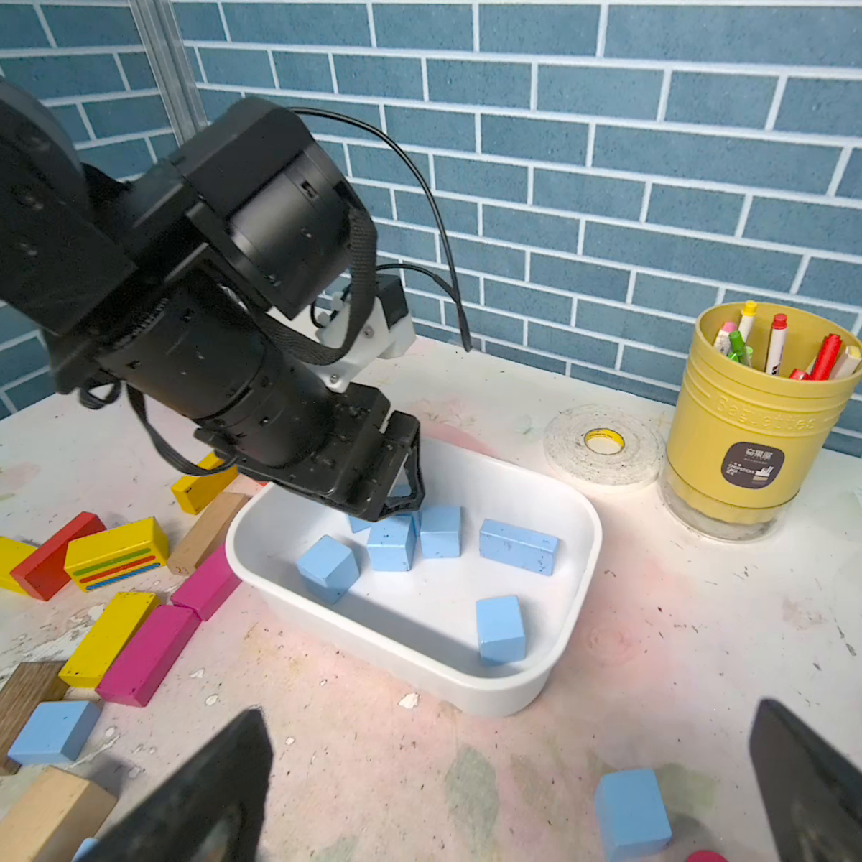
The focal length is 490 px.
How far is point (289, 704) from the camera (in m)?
0.320
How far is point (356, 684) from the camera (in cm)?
33.1
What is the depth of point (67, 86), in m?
0.585
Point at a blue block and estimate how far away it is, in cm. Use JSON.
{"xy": [57, 728], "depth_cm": 29.4}
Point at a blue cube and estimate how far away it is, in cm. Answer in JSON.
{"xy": [632, 818], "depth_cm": 25.2}
